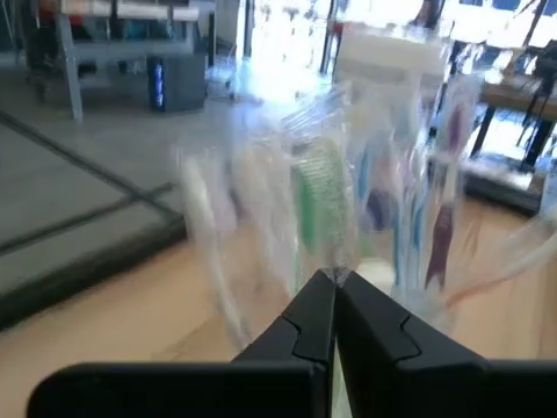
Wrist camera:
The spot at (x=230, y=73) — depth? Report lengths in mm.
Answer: Somewhere near 4757 mm.
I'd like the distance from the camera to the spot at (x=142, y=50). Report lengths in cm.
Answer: About 337.4 cm.
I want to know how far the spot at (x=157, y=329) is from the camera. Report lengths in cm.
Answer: About 28.9 cm from the camera.
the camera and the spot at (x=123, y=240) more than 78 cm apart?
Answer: Nope.
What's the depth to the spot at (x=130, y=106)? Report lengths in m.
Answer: 3.720 m or so.
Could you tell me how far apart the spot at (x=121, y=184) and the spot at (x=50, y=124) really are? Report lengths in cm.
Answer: That's roughly 122.4 cm.
